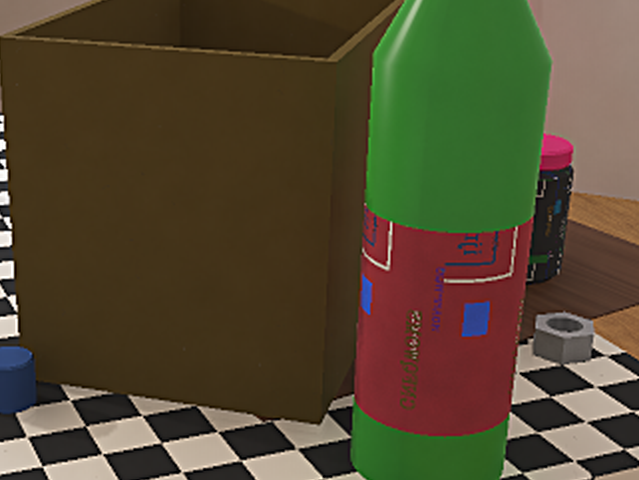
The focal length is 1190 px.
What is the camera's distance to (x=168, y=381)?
732 millimetres

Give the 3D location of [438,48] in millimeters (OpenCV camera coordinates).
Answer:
(56, -89, 571)

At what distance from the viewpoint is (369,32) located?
0.720m

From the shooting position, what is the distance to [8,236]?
39.74 inches

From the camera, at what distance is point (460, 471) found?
643 millimetres

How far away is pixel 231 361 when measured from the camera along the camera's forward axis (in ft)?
2.351

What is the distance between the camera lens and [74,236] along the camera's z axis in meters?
0.713

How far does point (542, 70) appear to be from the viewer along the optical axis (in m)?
0.584

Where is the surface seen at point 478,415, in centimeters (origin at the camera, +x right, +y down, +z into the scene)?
(8.5, 9.4, 63.5)

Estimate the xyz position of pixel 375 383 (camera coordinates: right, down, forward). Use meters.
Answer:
(0.030, 0.078, 0.641)

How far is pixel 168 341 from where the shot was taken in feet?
2.370

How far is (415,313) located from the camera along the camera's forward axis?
2.010ft
